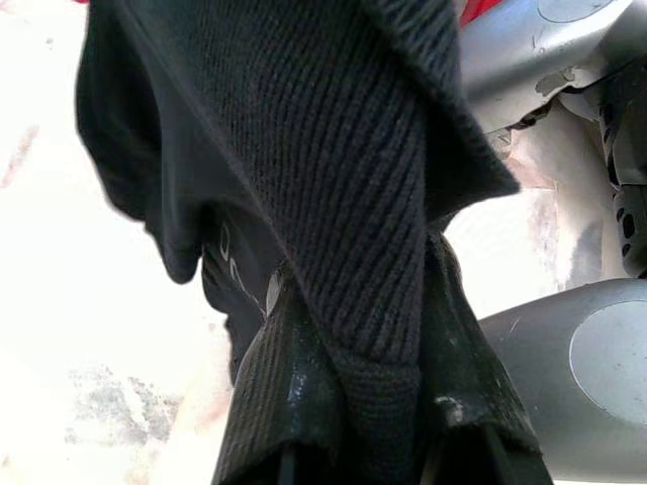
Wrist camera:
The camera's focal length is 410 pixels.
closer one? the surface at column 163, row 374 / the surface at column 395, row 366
surface at column 395, row 366
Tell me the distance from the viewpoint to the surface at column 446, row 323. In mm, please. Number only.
60
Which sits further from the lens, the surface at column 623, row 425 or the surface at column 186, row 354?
surface at column 186, row 354
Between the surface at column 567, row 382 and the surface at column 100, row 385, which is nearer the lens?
surface at column 567, row 382
